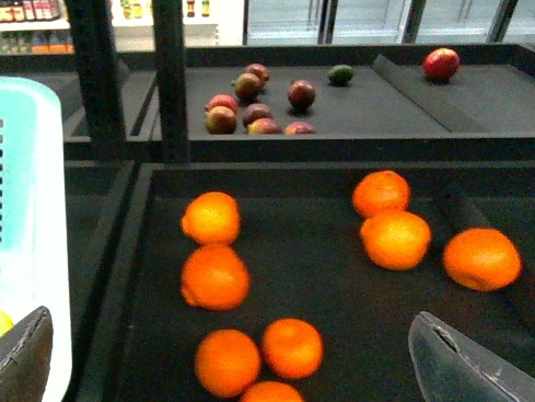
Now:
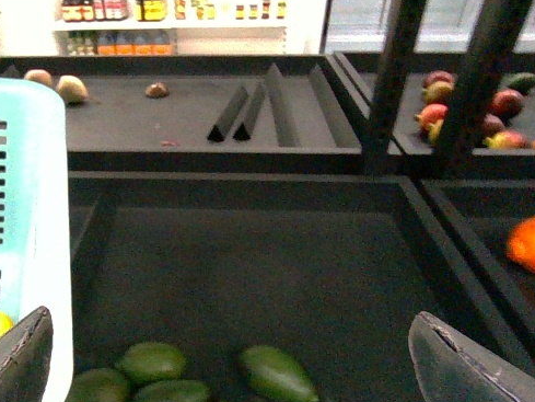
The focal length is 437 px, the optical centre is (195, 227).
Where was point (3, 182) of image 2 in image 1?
[1, 180]
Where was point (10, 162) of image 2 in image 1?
[7, 160]
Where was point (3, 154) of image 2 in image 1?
[0, 153]
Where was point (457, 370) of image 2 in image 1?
on the gripper
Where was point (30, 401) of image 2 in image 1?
on the gripper
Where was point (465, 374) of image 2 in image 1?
on the gripper
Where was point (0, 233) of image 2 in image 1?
out of view
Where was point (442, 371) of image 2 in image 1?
on the gripper
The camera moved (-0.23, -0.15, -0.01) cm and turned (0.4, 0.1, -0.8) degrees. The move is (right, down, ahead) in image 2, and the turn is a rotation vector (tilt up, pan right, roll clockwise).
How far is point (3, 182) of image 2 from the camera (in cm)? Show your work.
In image 1: (1, 180)
Lens distortion: small
Corrected for the turn = (1, 180) rotated by (-0.4, -0.1, 0.8) degrees = (1, 180)
Parallax in x = 1 - 3 = -2 px, too small to triangulate
Depth by eye ≈ 39.9 cm
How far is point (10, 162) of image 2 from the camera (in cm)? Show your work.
In image 1: (7, 160)
Lens distortion: small
Corrected for the turn = (7, 160) rotated by (-0.4, -0.1, 0.8) degrees = (7, 160)
Parallax in x = 7 - 10 = -3 px, too small to triangulate
Depth by eye ≈ 38.5 cm
